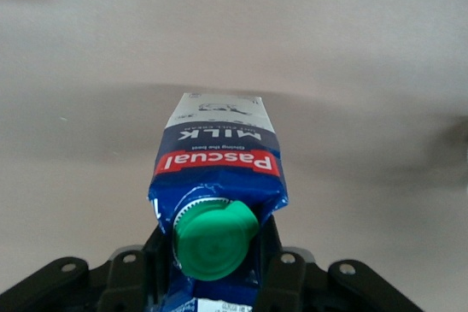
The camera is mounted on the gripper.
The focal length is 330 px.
Side to side, the width of the green cap located at (215, 231) is about 3.0 centimetres.
The green cap located at (215, 231) has a depth from the camera of 13.0 centimetres.
